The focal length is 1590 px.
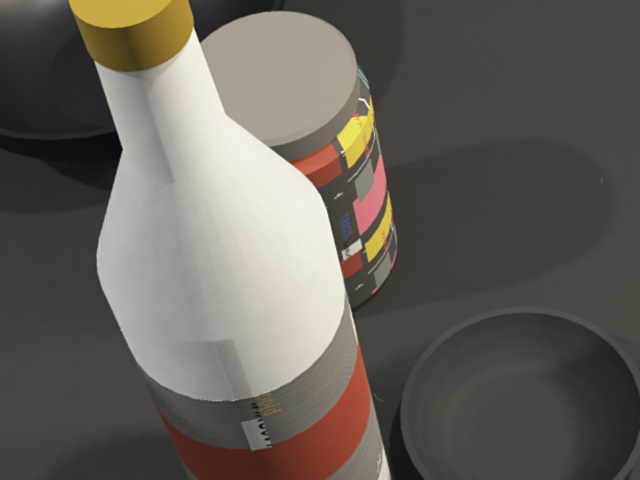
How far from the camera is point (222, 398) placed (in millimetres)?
516

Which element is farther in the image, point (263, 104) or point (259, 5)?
point (259, 5)

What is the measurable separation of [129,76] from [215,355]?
10.7 centimetres

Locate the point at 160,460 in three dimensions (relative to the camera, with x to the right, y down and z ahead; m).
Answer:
(-0.068, 0.094, 0.681)

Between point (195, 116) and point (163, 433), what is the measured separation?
0.273m

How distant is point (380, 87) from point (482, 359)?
0.174 m

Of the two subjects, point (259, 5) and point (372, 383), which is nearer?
point (372, 383)

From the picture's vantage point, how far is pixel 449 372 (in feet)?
2.194

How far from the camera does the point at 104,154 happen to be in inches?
28.76

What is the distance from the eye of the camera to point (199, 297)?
0.480 metres

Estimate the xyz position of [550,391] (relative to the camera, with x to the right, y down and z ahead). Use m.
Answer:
(0.097, 0.064, 0.668)

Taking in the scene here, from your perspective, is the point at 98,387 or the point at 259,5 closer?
the point at 98,387

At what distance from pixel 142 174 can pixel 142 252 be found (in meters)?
0.028

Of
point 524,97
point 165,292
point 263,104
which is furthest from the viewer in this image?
point 524,97

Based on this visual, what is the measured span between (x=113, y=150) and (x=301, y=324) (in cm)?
25.2

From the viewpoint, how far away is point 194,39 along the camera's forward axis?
0.434 meters

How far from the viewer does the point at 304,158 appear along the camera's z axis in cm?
62.4

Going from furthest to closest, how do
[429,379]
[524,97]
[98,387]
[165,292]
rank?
[524,97] > [98,387] > [429,379] > [165,292]

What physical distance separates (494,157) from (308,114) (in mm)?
160

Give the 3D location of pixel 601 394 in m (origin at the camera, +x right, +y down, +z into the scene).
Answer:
(0.116, 0.064, 0.657)

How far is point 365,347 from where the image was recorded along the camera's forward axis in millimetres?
699

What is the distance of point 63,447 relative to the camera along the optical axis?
69.2 centimetres

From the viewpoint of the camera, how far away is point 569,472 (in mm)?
644
